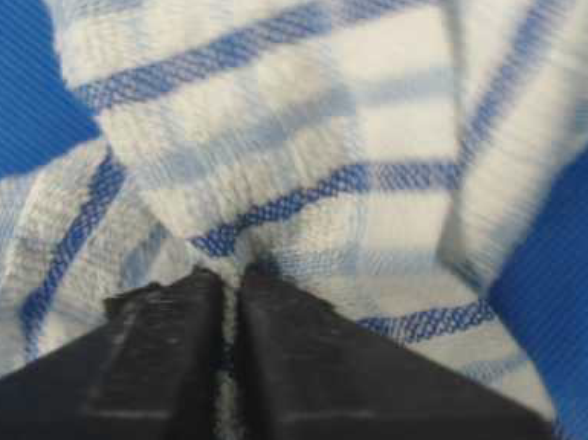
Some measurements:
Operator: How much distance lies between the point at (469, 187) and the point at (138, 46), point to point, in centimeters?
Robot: 5.8
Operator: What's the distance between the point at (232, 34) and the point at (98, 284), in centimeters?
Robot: 4.7
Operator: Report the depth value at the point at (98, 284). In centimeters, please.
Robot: 16.4
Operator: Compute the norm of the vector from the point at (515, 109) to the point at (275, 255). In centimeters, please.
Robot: 4.4
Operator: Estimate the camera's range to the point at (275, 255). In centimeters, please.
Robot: 15.9
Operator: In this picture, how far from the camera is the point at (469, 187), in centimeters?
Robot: 15.9
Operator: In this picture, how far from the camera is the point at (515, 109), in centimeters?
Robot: 15.8
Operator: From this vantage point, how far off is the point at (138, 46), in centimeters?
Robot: 16.1
